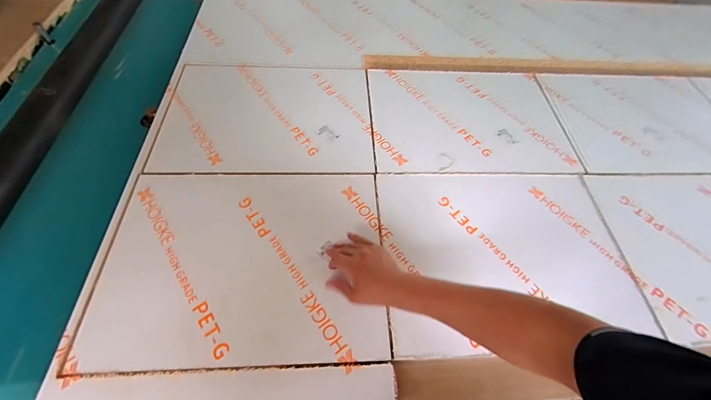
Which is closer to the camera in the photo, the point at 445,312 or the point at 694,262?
the point at 445,312

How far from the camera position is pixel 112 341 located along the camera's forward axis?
46.0cm

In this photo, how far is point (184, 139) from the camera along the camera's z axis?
2.177 feet

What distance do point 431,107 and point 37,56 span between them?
1077 mm

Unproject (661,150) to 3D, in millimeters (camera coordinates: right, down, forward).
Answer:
(734, -118, 737)

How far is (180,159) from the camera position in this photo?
63.7 cm

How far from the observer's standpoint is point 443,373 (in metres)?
0.472

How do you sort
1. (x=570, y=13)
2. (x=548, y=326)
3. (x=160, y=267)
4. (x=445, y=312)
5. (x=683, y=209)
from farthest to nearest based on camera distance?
(x=570, y=13), (x=683, y=209), (x=160, y=267), (x=445, y=312), (x=548, y=326)

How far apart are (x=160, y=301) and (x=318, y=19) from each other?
0.876 m

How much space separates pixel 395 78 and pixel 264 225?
52.5 cm

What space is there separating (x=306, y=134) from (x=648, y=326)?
0.729 m

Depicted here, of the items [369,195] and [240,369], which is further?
[369,195]

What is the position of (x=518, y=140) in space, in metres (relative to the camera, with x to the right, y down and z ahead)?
(0.373, -0.135, 0.700)

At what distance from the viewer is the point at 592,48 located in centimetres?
90.8

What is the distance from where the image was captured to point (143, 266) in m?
0.518

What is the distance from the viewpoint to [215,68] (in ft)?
2.622

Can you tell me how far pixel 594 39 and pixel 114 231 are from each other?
130.3cm

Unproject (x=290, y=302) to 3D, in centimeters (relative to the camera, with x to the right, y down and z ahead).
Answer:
(-10.8, 16.9, 50.5)

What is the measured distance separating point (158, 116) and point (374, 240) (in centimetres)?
56.3

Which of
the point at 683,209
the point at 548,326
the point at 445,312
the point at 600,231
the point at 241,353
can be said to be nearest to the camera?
the point at 548,326

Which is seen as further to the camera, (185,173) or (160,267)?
(185,173)

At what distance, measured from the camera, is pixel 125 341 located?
1.516ft

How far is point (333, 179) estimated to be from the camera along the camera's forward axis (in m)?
0.631
